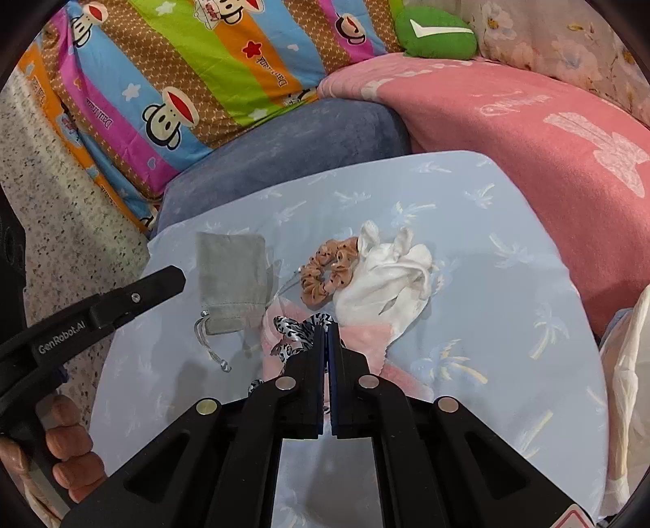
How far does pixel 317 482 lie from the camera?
0.440 ft

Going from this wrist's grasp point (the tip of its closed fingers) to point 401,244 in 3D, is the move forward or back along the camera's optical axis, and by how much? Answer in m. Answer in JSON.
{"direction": "forward", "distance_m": 0.034}

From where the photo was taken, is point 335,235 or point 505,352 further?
point 335,235

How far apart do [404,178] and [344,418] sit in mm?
308

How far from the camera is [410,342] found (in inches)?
7.16

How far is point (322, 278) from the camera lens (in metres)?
0.240

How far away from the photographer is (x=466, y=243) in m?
0.217

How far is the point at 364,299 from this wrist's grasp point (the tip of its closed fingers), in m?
0.071

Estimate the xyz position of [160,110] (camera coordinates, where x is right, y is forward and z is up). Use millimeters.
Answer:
(-536, 547, 524)

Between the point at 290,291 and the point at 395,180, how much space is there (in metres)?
0.199

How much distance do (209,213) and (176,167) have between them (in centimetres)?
47.1

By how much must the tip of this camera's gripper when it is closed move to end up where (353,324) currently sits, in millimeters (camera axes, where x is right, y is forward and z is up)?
(20, 65, -4)

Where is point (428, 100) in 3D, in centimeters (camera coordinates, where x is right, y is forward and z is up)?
(20.9, 39.9, 35.5)

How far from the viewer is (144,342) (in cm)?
28.8

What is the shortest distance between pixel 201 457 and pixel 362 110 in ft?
2.337

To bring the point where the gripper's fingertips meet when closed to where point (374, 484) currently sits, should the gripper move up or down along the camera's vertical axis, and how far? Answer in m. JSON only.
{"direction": "down", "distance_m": 0.106}

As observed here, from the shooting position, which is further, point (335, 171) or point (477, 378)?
point (335, 171)

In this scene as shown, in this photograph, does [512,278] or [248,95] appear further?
[248,95]

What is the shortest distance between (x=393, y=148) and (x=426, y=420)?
686mm

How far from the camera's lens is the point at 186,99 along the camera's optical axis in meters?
0.576

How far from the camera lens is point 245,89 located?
0.647 m

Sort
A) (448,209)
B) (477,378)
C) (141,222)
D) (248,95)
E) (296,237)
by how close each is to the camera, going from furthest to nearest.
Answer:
1. (141,222)
2. (248,95)
3. (296,237)
4. (448,209)
5. (477,378)

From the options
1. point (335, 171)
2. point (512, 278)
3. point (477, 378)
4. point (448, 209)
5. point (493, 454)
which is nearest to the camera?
point (493, 454)

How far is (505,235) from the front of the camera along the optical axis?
0.205 metres

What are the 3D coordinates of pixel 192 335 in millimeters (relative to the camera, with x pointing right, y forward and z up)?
(-159, 262, -74)

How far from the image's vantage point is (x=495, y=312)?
16.8 centimetres

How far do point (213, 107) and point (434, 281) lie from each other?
33.58 inches
